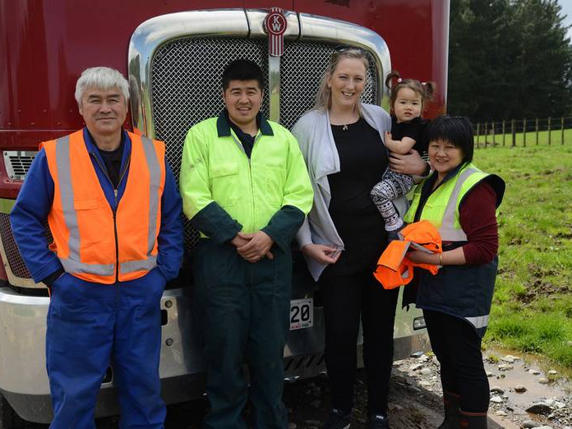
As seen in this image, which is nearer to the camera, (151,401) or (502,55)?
(151,401)

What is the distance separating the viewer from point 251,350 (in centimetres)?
294

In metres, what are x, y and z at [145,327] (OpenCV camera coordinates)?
(-0.60, 0.48, 2.61)

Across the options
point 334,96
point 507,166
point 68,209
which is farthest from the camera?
point 507,166

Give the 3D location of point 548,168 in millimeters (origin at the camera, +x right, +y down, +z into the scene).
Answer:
(5639, -997, 13405)

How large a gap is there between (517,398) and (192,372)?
2.07m

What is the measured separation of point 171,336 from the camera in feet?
9.44

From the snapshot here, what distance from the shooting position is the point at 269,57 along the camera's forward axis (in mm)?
3083

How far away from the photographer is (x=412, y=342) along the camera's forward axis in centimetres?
359

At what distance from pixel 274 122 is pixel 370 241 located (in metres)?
0.76

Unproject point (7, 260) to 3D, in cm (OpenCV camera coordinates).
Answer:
(-125, 21, 274)

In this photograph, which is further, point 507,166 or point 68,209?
point 507,166

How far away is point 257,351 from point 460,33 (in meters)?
49.3

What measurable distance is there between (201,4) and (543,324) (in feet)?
11.3

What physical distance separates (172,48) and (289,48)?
2.07ft

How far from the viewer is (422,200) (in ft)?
10.2

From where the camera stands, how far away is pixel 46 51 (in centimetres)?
264

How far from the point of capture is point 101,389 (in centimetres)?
275

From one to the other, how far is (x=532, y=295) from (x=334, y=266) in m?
3.16

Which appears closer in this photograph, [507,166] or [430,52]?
[430,52]

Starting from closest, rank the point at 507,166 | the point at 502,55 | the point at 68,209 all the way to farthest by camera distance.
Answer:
the point at 68,209 → the point at 507,166 → the point at 502,55

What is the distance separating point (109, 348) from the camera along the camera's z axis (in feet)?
8.45

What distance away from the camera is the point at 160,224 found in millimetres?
2753
